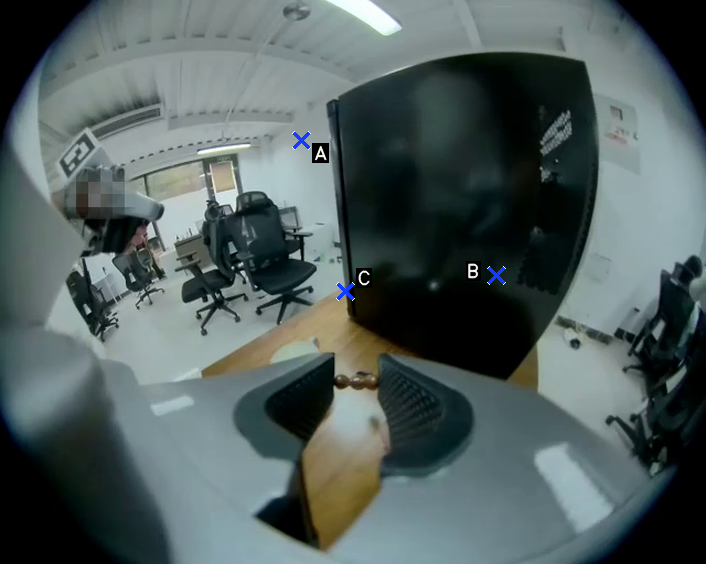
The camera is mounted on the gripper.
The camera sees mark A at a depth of 2.76 meters.
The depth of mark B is 0.17 meters.
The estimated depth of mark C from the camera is 0.55 meters.
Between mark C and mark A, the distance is 3.74 meters.
